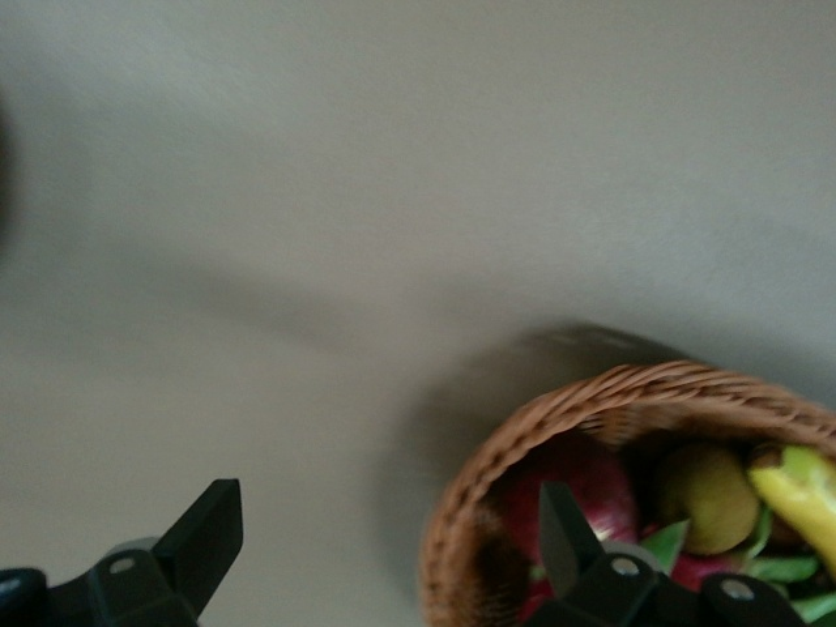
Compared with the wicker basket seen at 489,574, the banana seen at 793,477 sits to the right in the photo.
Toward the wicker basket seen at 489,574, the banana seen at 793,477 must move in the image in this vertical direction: down.
